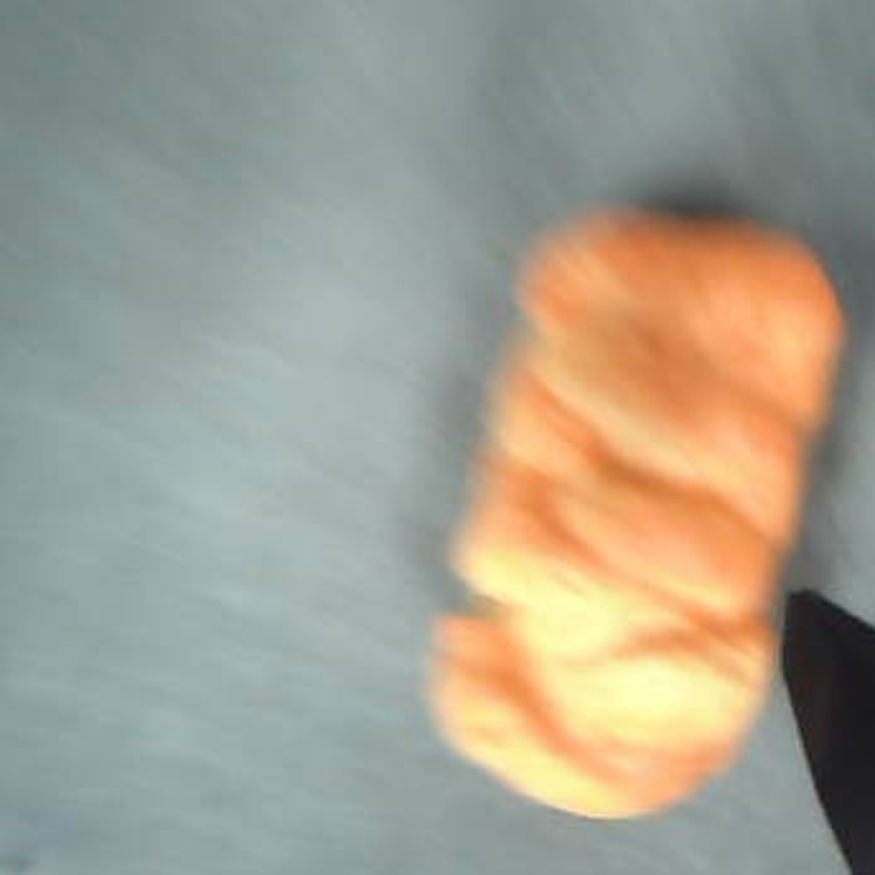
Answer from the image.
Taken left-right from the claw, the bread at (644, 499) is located 4.7 centimetres right.
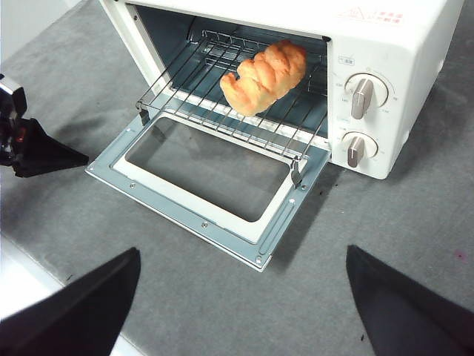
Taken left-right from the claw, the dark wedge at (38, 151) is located 28.3 centimetres left.
